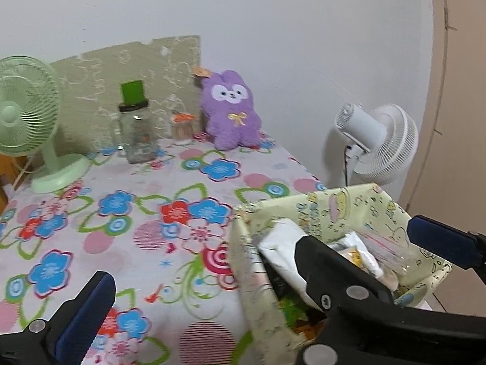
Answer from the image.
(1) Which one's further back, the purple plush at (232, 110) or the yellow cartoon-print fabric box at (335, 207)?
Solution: the purple plush
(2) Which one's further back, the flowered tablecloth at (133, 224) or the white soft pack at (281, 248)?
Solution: the flowered tablecloth
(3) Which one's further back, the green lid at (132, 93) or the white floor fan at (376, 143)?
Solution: the white floor fan
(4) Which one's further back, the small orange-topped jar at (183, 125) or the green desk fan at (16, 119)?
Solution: the small orange-topped jar
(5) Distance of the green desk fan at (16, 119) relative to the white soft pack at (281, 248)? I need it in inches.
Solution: about 19.4 inches
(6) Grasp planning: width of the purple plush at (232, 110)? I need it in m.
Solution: about 0.130 meters
